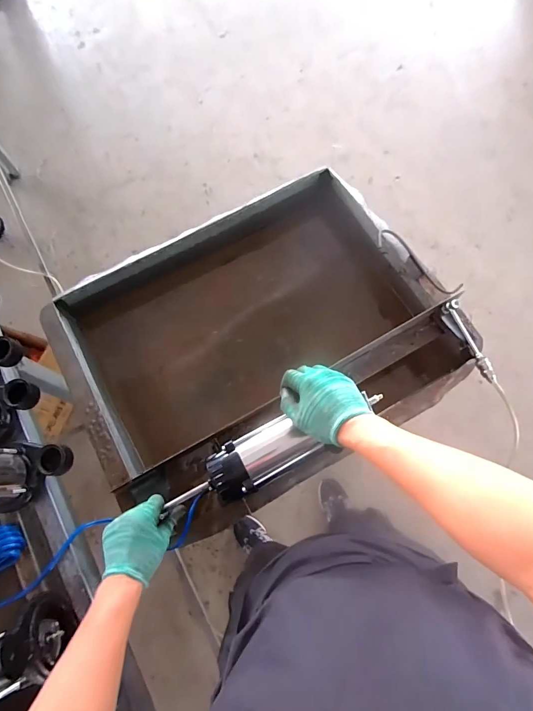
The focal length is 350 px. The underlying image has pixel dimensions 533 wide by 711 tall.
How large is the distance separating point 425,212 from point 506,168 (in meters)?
0.410

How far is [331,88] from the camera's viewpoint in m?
2.155

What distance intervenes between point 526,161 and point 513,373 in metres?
1.077

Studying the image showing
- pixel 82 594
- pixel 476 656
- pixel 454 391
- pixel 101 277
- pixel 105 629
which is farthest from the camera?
pixel 454 391

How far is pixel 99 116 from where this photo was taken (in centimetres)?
199.8

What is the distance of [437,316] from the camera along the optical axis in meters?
0.714

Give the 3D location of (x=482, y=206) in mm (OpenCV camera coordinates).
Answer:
(1062, -717, 1825)

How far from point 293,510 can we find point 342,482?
24.4 centimetres

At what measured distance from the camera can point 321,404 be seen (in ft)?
1.522

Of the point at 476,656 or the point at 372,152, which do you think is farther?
the point at 372,152

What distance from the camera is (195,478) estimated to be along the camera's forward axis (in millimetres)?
635

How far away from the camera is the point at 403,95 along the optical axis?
6.916ft

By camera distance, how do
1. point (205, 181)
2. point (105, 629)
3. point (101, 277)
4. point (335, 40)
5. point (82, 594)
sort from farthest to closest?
point (335, 40)
point (205, 181)
point (101, 277)
point (82, 594)
point (105, 629)

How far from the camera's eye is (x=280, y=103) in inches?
83.97

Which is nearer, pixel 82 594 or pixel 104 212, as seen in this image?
pixel 82 594

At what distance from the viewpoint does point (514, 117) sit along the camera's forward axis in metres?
1.981

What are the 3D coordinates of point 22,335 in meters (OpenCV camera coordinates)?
(-0.948, -0.068, 1.346)

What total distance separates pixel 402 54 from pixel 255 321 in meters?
2.201

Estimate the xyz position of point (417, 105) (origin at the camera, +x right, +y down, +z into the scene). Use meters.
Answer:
(0.825, -1.353, 2.087)

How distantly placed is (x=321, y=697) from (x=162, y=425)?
79.1 cm

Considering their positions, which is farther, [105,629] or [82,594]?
[82,594]

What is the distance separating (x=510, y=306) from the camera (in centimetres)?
165.6

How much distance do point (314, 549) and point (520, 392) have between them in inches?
63.82
